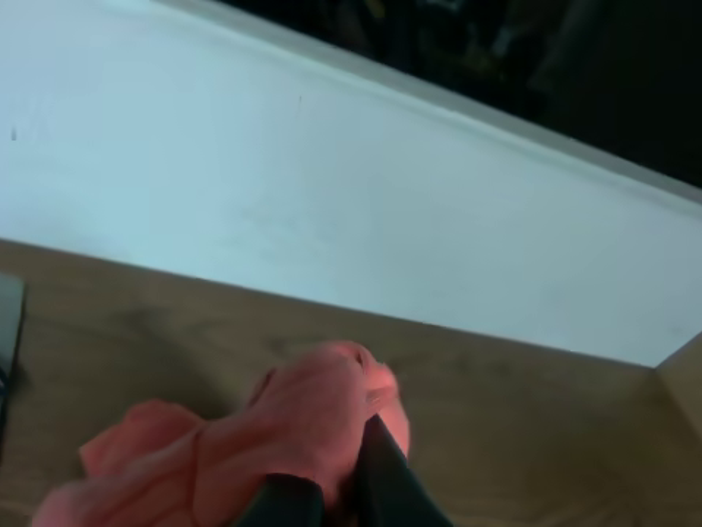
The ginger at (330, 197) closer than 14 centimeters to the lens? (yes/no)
not in frame

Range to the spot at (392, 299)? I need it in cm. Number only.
80.8

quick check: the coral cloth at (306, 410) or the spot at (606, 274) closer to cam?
coral cloth at (306, 410)

